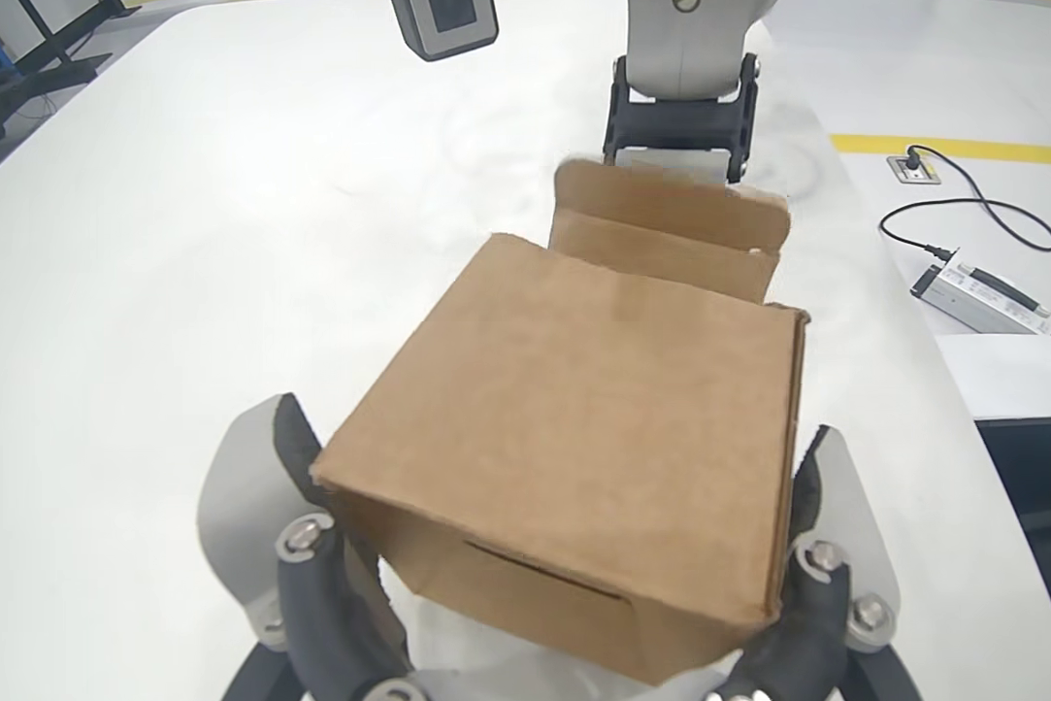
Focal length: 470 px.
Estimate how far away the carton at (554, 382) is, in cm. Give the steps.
True size ≈ 8.5 cm
Edge pixels: (415, 331), (789, 469)
Apparent size = √((789 − 415)² + (469 − 331)²) = 399 px
Distance from the camera = focal length × true size / apparent size = 470 × 8.5 / 399 = 10.0 cm
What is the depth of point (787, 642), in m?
0.07
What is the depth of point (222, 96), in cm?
33.4
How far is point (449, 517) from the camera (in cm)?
8.1
